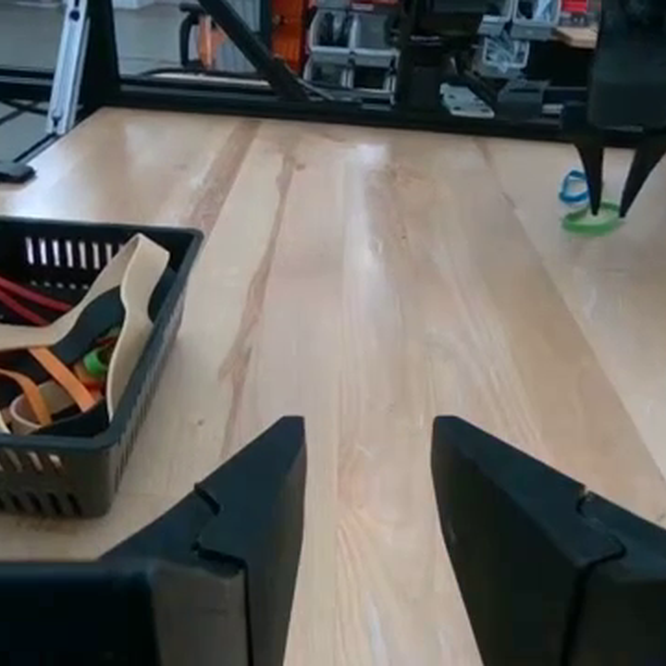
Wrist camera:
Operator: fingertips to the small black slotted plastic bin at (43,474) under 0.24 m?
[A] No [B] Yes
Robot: B
